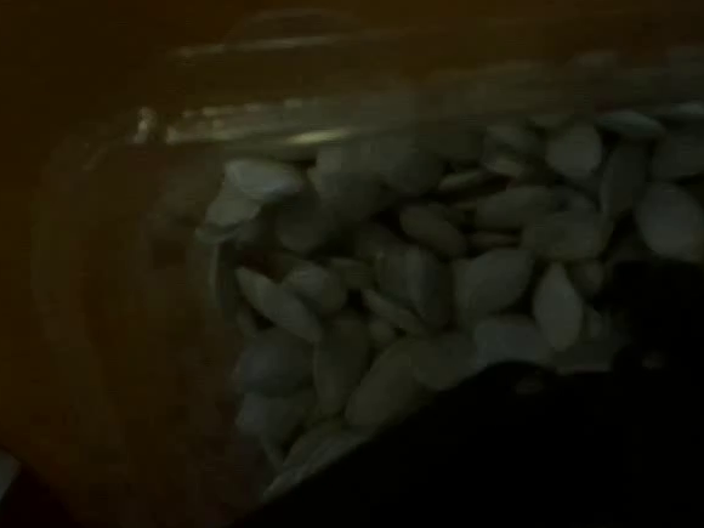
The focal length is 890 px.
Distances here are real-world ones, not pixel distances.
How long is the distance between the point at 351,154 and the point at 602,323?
5.9 centimetres

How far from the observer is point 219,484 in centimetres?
19.6

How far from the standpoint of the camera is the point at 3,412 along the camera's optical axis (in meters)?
0.234

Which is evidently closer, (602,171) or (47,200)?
(602,171)

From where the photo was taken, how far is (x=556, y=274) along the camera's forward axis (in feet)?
0.549

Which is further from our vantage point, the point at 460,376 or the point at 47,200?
the point at 47,200

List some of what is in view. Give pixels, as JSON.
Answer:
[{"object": "clear plastic container", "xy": [242, 128]}]

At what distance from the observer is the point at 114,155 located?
0.194m

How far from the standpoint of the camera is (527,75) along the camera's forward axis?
0.169 m

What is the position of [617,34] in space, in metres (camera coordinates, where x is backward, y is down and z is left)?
(-0.172, -0.046, -0.053)

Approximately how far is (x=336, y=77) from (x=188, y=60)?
2.9cm

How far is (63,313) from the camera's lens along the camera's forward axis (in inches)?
8.50

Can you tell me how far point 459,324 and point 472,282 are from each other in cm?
1.1

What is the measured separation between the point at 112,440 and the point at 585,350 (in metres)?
0.124

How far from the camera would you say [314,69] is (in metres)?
0.182

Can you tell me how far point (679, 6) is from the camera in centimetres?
16.8

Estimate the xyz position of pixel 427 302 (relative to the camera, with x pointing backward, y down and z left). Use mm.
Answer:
(-170, 7, -15)
